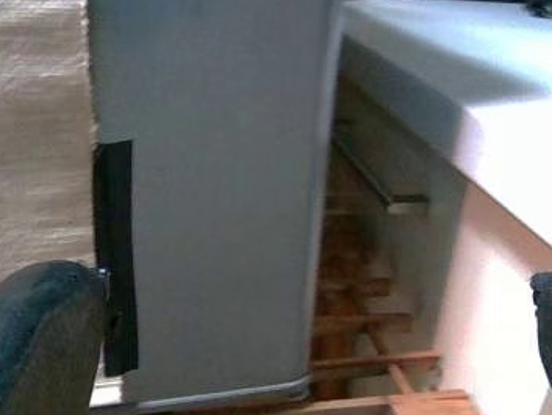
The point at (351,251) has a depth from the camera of 54.3 centimeters.
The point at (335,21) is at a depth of 26.7 centimeters.
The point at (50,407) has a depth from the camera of 7.6 centimeters.
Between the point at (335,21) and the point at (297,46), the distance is 2.0 centimeters.
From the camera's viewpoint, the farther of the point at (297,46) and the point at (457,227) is the point at (457,227).
